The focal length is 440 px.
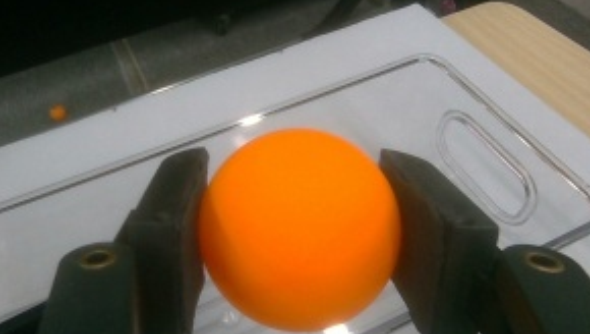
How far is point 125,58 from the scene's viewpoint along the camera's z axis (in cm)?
133.6

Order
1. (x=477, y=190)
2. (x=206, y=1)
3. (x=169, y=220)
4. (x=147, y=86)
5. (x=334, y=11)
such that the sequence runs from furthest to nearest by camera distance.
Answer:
1. (x=334, y=11)
2. (x=147, y=86)
3. (x=206, y=1)
4. (x=477, y=190)
5. (x=169, y=220)

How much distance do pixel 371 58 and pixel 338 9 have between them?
1143 millimetres

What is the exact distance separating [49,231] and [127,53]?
1265 millimetres

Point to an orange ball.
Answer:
(296, 225)

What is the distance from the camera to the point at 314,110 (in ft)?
0.868

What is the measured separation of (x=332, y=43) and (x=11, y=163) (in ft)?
0.773

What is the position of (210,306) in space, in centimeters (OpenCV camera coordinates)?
(-4.0, 6.6, 20.9)

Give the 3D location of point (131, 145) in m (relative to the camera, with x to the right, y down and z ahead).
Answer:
(-0.103, -0.013, 0.270)

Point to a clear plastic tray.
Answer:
[473,113]

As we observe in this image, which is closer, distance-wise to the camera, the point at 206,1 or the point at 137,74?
the point at 206,1

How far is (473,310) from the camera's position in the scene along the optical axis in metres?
0.075

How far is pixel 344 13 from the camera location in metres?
1.393

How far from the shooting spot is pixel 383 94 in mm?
259

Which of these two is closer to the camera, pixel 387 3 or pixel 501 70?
pixel 501 70

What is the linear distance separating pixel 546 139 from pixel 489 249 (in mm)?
242

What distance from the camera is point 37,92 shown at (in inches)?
48.84

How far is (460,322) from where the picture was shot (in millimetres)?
76

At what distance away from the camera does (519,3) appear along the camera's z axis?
1.583 m
